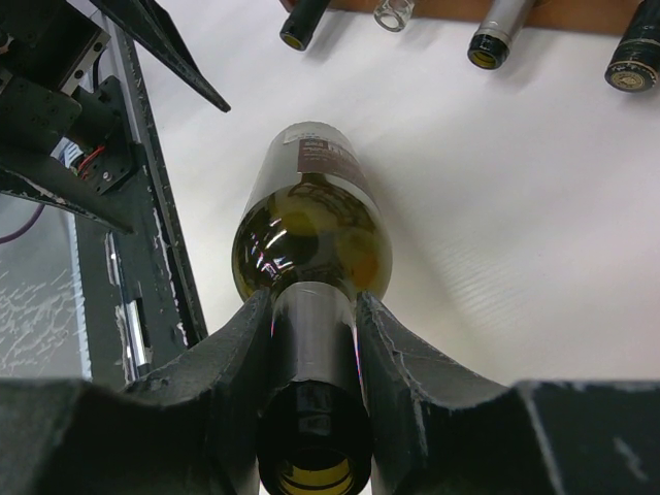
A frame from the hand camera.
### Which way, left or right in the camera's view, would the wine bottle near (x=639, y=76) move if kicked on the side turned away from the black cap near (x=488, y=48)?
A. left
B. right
A. left

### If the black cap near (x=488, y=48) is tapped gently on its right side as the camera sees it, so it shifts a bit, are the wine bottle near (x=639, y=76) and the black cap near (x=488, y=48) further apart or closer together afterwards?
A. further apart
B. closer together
A. further apart

